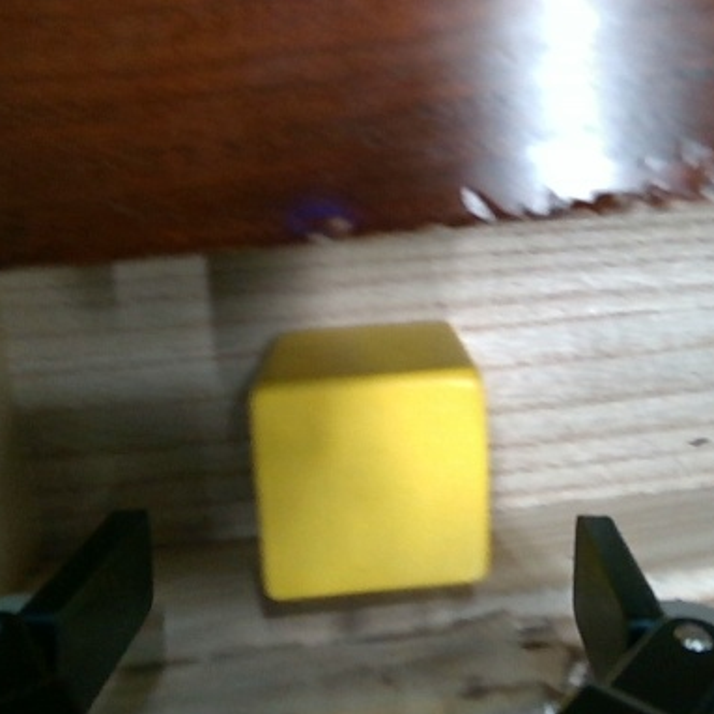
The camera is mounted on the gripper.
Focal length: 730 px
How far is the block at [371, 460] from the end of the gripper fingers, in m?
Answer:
About 0.017 m
